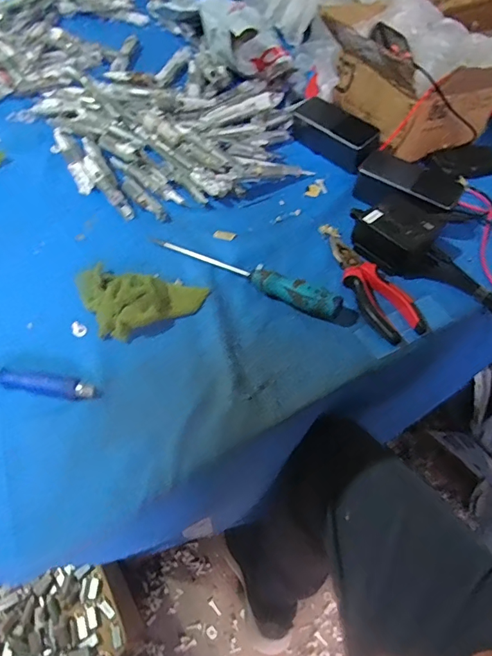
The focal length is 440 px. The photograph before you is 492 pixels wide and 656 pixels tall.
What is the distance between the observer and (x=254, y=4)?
913mm

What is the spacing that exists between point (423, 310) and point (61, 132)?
56.5cm

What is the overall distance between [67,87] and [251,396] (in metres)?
0.613

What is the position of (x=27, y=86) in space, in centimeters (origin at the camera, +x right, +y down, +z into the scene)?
(-35.4, -39.3, 71.5)

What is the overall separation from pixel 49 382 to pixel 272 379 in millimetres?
213

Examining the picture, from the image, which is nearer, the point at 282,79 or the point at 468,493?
the point at 282,79

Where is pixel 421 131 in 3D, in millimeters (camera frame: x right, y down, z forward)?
(245, -276, 617)

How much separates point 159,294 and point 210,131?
0.309 metres

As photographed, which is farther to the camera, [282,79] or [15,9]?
[15,9]

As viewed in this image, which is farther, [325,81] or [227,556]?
[227,556]

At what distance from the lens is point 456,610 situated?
16.57 inches

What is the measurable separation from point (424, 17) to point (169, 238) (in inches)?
21.44

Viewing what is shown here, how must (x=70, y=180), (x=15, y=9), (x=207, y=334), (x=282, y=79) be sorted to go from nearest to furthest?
(x=207, y=334)
(x=70, y=180)
(x=282, y=79)
(x=15, y=9)

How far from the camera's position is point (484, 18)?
2.480 feet

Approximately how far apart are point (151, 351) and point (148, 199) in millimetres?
227

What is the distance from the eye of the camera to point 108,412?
40.5 cm

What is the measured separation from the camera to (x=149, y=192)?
577 millimetres

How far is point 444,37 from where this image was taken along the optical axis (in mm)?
659

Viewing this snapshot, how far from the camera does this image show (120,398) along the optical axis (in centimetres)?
41.6

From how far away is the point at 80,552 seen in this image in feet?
1.174

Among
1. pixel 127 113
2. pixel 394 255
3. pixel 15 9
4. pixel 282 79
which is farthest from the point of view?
pixel 15 9

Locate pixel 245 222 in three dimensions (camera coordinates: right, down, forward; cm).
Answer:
(-0.1, -13.5, 56.4)

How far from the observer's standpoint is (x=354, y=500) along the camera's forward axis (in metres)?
0.511
